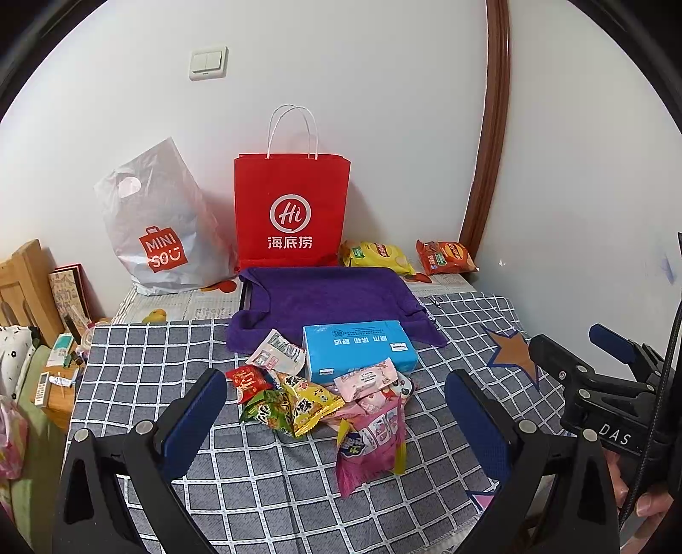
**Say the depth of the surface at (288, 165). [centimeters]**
The camera is 45.2 cm from the surface at (288, 165).

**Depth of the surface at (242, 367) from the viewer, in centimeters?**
Estimated at 35.7 cm.

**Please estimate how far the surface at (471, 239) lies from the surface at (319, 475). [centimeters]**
I'd say 81.6 cm.

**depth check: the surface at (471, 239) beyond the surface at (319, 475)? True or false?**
True.

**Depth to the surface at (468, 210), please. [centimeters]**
About 75.2 cm.

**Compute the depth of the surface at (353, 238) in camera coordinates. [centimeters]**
Maybe 72.5 cm.

